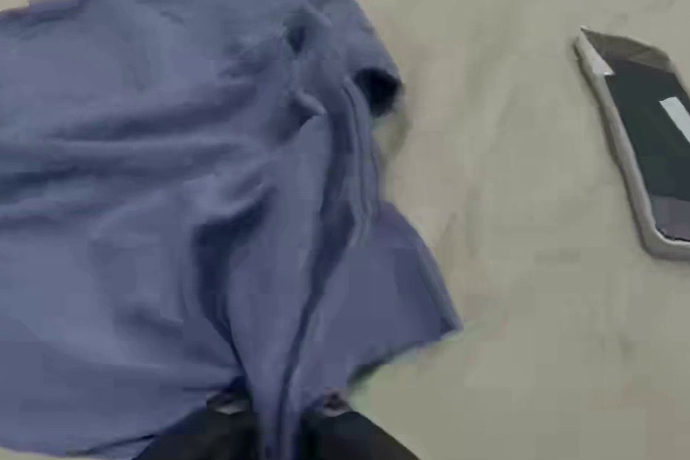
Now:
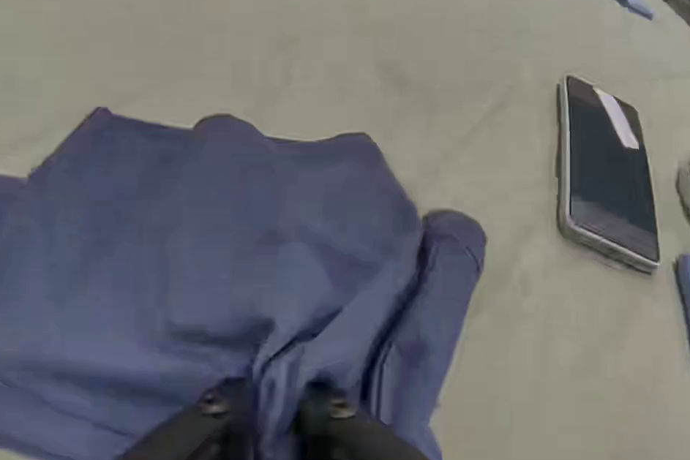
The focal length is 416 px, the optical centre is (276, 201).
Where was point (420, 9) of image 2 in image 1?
out of view
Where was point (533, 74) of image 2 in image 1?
[537, 38]
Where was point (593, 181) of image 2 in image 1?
[660, 165]
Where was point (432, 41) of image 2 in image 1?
[406, 21]
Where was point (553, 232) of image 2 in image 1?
[636, 256]
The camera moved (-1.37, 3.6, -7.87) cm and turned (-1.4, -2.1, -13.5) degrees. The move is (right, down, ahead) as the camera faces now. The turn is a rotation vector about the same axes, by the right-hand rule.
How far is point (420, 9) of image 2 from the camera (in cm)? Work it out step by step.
In image 1: out of view, so can't triangulate
Depth by eye ≈ 33.6 cm
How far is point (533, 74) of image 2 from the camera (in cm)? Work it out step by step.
In image 1: (537, 38)
Lens distortion: too large to triangulate
Depth by eye ≈ 28.7 cm
